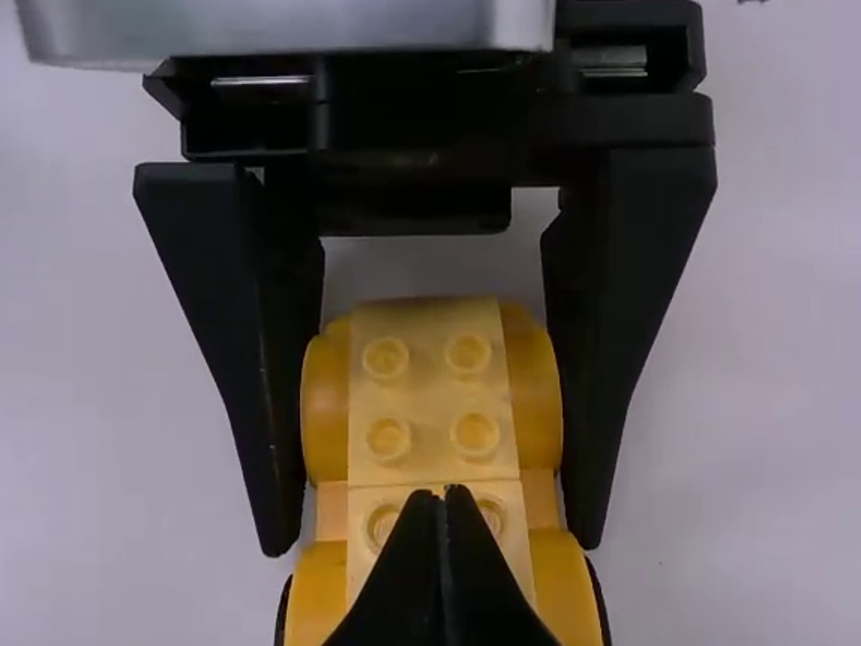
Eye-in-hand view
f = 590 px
From the tips of the fingers, how far forward along the approach axis is the yellow chassis located at column 432, row 406 in cm? Number only.
1.9
I'd like to know the vertical offset, gripper frame, from my fingers' line to the yellow chassis located at column 432, row 406. Give it in cm. Number only. Count down as positive.
-0.9
